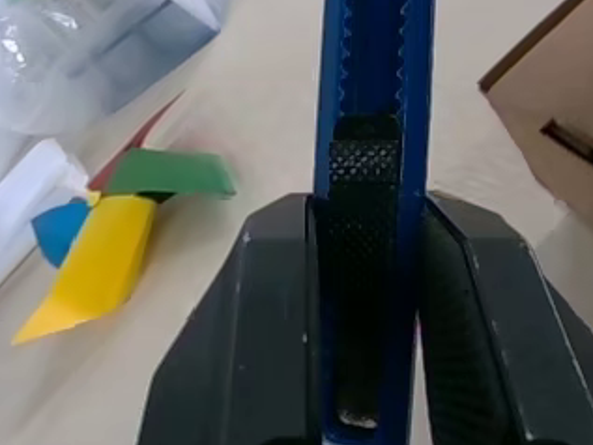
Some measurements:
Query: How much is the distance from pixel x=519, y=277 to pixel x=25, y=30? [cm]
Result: 65.3 cm
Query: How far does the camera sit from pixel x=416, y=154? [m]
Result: 0.090 m
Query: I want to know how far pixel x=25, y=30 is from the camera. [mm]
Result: 647 mm
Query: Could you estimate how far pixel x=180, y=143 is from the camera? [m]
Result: 0.502 m
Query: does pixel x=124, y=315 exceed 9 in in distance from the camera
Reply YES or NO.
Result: YES
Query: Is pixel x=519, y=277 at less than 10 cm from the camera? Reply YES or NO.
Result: YES
